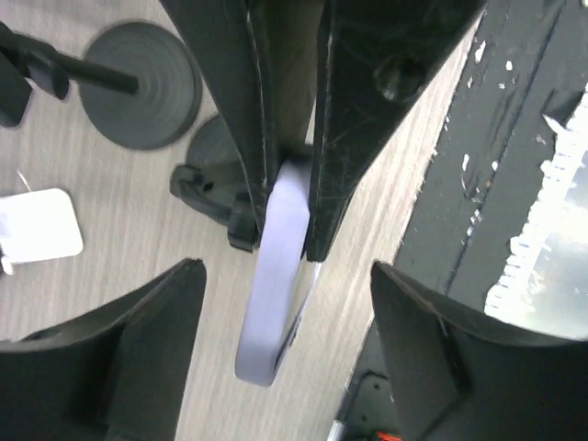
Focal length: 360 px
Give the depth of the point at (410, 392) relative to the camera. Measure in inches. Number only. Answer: 4.0
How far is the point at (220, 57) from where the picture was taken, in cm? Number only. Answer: 6.8
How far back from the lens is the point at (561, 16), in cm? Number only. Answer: 30.0
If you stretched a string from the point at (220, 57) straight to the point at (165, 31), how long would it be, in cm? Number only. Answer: 29.3
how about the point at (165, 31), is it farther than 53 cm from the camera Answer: No
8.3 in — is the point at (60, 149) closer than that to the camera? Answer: No
